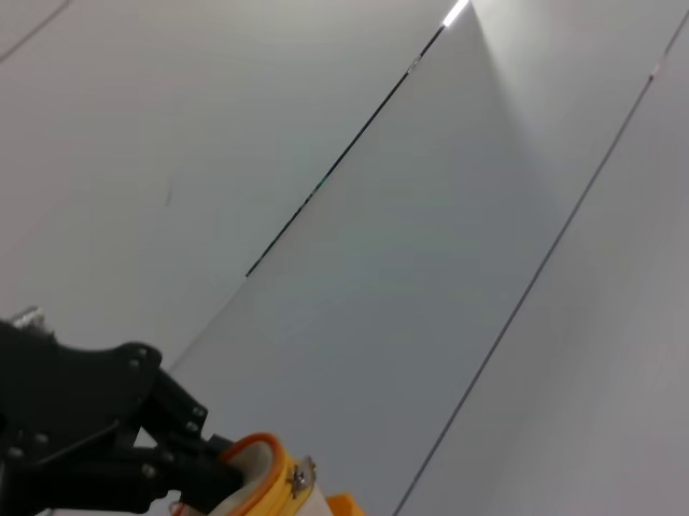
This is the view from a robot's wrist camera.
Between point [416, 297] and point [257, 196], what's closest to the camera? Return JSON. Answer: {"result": "point [416, 297]"}
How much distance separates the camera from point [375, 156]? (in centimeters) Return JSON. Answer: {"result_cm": 95.7}
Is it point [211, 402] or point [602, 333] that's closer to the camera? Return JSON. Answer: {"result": "point [602, 333]"}
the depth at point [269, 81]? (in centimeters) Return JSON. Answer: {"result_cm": 87.8}
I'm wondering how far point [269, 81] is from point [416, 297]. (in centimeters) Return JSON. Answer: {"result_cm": 35.7}
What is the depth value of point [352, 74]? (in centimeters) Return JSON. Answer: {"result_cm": 96.8}
